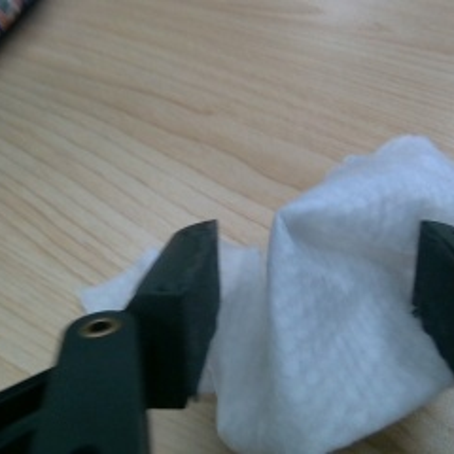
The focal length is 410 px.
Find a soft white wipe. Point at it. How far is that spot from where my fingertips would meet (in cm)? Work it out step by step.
Where the fingertips would meet: at (316, 250), depth ≈ 11.2 cm
Soft white wipe: at (326, 364), depth ≈ 8.3 cm
Forward = object depth − fingertip depth = 8.3 − 11.2 = -2.9 cm
Right of the fingertips ≈ 0.0 cm
Down from the fingertips ≈ 2.1 cm
Straight-line distance = √(forward² + right² + down²) = √((-2.9)² + 0.0² + 2.1²) = 3.6 cm
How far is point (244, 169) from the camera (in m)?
0.155
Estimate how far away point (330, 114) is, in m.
0.171
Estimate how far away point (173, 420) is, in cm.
10.2
